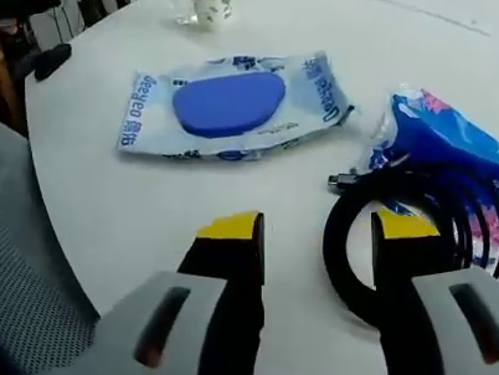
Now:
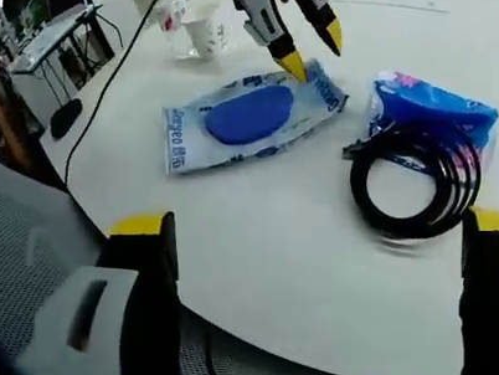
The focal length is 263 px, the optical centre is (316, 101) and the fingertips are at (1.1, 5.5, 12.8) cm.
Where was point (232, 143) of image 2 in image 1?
[195, 133]
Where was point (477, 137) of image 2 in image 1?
out of view
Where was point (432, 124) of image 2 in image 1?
[455, 170]
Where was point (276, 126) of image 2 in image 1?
[252, 124]
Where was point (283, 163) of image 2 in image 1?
[250, 175]
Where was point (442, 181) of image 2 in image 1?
[451, 254]
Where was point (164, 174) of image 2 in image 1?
[114, 151]
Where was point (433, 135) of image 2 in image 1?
[453, 186]
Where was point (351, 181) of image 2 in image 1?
[327, 226]
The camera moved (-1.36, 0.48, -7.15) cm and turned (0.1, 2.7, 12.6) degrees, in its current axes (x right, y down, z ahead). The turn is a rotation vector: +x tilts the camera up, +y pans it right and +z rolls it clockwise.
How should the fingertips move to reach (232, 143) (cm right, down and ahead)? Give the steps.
In image 1: (195, 133)
Lens distortion: too large to triangulate
Depth by eye: about 27.3 cm
Right of the camera: about -9.1 cm
Down from the camera: about 4.6 cm
Offset = (right, down, depth) - fingertips = (-9.1, 4.6, 27.3) - (1.1, 5.5, 12.8) = (-10.2, -0.9, 14.5) cm
If I closed now, would that point be between the fingertips? no
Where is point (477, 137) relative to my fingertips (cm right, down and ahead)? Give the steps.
In image 1: out of view, so can't triangulate
Depth by eye: about 21.9 cm
Right of the camera: about 15.6 cm
Down from the camera: about 3.5 cm
Offset = (right, down, depth) - fingertips = (15.6, 3.5, 21.9) - (1.1, 5.5, 12.8) = (14.5, -2.0, 9.1) cm
If I closed now, would that point be between the fingertips? no
